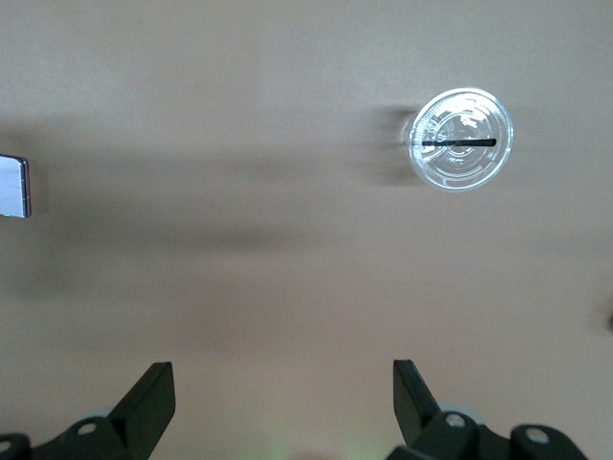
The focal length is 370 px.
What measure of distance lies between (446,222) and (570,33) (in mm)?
266

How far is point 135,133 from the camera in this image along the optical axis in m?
0.505

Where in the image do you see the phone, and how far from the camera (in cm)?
(12,188), 52.2 cm

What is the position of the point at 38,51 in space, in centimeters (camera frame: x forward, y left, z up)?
(48.2, 34.7, 23.2)

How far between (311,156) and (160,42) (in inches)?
9.40

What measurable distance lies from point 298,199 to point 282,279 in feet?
0.406

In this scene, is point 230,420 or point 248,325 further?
point 230,420

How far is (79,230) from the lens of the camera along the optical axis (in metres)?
0.552

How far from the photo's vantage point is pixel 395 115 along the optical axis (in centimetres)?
47.9

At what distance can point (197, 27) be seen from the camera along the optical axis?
463 millimetres

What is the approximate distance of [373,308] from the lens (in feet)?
1.837

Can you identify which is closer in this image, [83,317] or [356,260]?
[356,260]

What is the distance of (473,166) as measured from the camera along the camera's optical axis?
1.190ft

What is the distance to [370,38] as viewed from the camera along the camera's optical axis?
0.455 metres

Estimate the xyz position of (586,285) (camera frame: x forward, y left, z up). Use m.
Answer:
(0.531, -0.405, -0.080)

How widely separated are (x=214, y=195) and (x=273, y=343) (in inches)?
9.76

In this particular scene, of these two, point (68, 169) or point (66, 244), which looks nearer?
point (68, 169)

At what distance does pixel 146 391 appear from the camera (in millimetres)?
124
